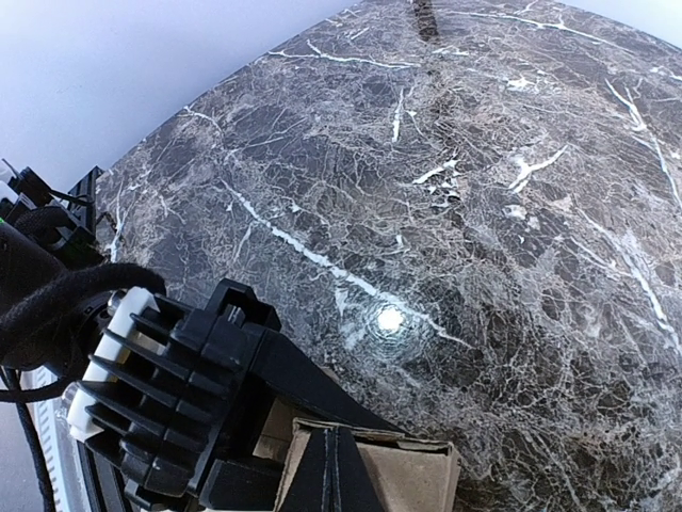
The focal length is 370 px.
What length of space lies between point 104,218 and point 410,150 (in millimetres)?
387

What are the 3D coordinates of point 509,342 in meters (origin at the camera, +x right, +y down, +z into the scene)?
(0.098, 0.047, 0.180)

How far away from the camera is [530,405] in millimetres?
158

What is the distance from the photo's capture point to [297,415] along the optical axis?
0.415ft

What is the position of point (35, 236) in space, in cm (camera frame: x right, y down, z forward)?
(-15.9, -1.1, 15.2)

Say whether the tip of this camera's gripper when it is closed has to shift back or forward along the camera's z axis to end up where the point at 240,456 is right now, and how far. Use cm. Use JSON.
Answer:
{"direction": "forward", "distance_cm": 1.9}

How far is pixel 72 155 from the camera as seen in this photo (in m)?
0.500

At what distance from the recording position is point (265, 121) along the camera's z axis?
0.390 meters

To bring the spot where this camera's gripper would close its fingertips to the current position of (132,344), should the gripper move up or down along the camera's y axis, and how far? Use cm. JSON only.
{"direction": "up", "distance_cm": 3.3}

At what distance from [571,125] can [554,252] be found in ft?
0.428

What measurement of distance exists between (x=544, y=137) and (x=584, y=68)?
131mm

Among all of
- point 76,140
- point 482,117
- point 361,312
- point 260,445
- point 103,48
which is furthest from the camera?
point 76,140

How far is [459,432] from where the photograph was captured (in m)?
0.164

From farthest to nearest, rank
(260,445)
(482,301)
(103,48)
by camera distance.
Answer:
(103,48), (482,301), (260,445)

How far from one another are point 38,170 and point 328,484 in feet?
2.237

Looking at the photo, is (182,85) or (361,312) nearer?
(361,312)

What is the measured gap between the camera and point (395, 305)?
217mm

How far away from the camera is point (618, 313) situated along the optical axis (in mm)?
162

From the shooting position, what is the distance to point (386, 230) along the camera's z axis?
25.0 centimetres

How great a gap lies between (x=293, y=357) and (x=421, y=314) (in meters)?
0.103

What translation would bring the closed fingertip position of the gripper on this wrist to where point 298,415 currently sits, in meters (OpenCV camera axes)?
(-0.012, 0.007, 0.033)

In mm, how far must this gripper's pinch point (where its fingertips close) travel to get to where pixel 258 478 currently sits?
38

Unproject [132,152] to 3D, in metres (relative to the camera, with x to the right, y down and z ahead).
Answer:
(-0.311, -0.165, 0.500)

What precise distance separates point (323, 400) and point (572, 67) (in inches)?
14.96

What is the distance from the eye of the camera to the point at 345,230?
0.860 feet

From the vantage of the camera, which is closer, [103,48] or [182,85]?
[103,48]

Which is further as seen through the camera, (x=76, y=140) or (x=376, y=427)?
(x=76, y=140)
